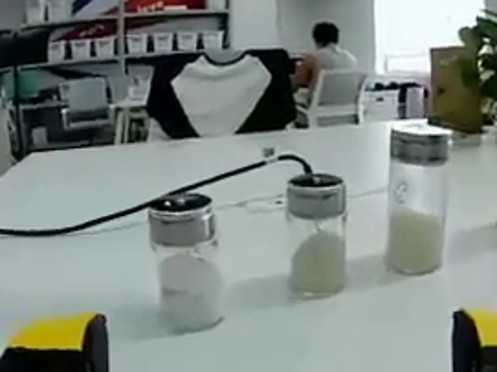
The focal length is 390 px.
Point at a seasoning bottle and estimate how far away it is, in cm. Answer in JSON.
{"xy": [318, 213], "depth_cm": 27.1}
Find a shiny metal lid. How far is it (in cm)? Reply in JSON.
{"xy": [424, 145], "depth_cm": 28.9}
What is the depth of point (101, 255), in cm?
34.8
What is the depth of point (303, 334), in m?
0.239
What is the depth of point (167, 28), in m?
4.720
